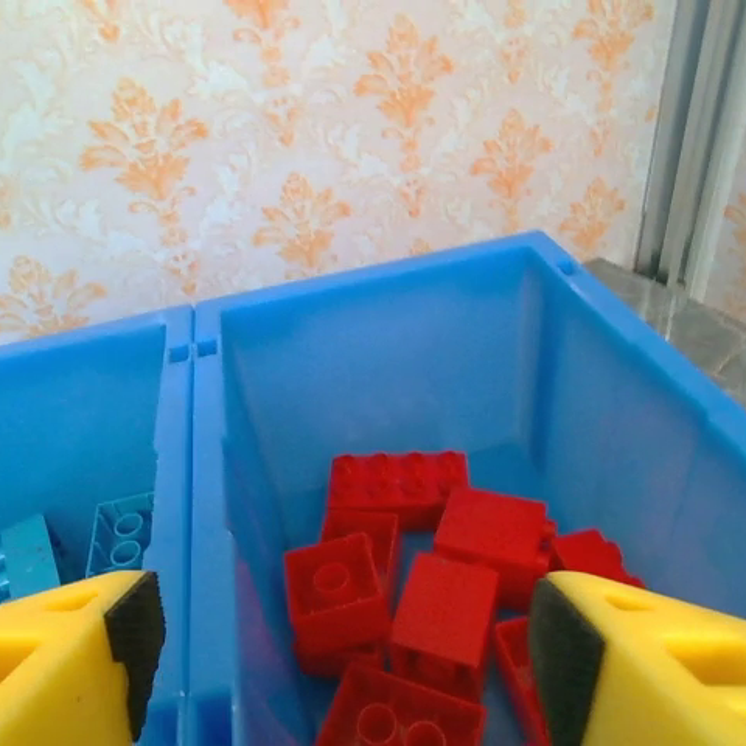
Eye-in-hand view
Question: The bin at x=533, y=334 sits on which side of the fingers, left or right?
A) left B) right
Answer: B

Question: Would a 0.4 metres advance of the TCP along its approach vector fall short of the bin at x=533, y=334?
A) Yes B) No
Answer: B

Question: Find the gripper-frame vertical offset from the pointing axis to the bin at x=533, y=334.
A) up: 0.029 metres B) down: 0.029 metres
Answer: B

